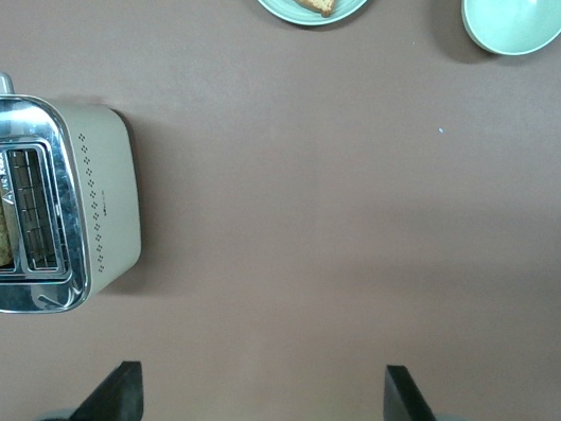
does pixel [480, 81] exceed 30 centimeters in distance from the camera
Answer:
yes
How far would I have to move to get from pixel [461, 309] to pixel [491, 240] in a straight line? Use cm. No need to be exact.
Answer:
12
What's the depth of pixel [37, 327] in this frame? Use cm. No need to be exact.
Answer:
68
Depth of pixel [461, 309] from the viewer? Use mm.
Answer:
629
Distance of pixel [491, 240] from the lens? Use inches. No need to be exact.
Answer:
24
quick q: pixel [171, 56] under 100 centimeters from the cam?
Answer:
yes
